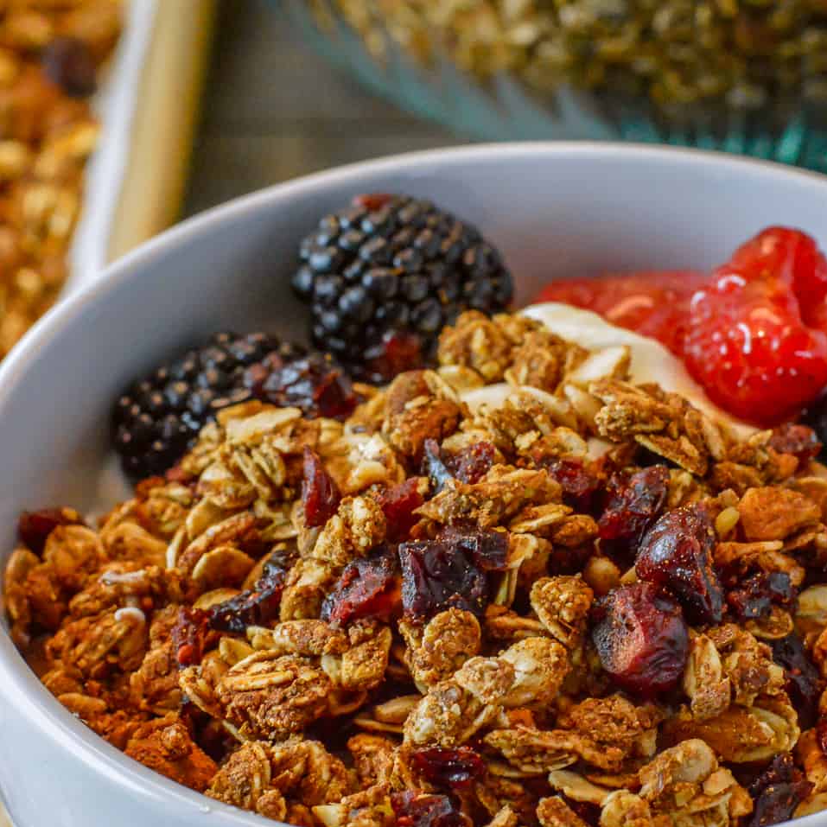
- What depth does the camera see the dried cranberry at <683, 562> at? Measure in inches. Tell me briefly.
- Roughly 10.5 in from the viewpoint.
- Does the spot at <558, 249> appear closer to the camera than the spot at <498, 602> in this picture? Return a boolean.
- false
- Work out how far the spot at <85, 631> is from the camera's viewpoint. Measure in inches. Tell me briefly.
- 11.0 in, roughly.
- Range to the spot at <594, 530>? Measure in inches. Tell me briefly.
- It's roughly 11.0 in from the lens.
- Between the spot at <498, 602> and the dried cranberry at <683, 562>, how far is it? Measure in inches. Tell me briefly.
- My estimate is 0.9 in.
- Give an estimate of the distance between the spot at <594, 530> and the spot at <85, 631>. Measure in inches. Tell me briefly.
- It comes to 2.5 in.
